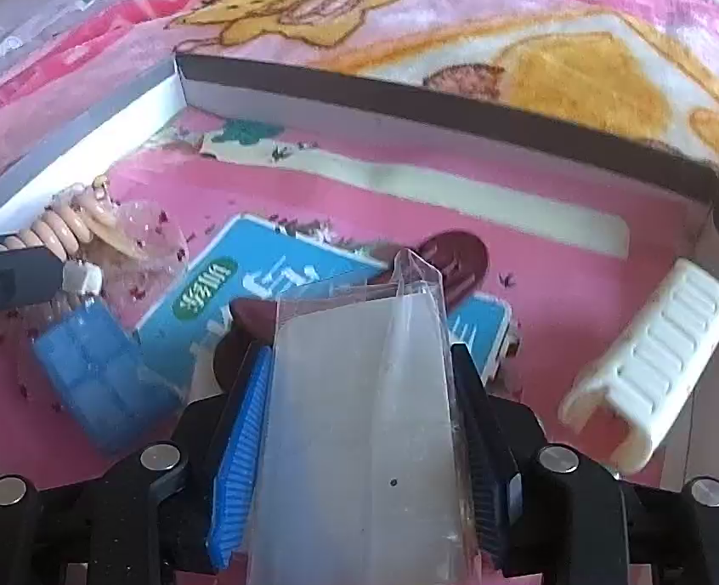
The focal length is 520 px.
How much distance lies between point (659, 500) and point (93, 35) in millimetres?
554

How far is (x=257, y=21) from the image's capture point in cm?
39.6

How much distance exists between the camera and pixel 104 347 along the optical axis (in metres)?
0.145

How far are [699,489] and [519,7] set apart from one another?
43.9cm

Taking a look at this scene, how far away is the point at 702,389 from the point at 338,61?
11.65 inches

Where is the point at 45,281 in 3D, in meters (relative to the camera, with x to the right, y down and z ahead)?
(-0.103, -0.001, 0.149)

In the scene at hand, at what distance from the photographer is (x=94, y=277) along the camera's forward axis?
0.540 ft

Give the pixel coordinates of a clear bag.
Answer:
[361,435]

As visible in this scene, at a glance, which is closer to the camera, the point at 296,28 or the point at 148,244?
the point at 148,244

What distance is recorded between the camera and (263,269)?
0.667 ft

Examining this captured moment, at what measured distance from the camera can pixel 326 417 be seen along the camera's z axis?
0.104 m

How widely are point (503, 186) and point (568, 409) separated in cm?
13.2

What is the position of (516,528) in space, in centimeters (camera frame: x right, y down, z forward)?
(2.4, 3.7, 7.1)

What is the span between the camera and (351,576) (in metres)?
0.083

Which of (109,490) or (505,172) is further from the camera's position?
(505,172)

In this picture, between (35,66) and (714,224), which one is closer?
(714,224)

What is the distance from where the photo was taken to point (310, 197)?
9.18 inches

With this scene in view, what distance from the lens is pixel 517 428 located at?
89 mm
